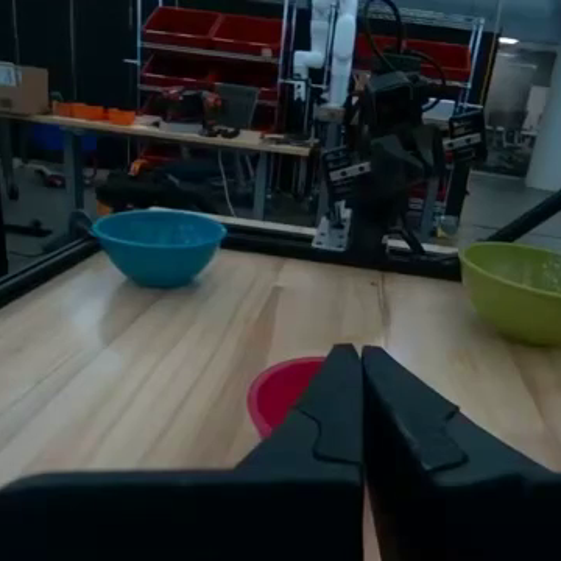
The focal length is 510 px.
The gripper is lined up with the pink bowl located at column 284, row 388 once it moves 4 cm left and 14 cm down.
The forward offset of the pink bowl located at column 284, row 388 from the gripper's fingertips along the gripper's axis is 22 cm.
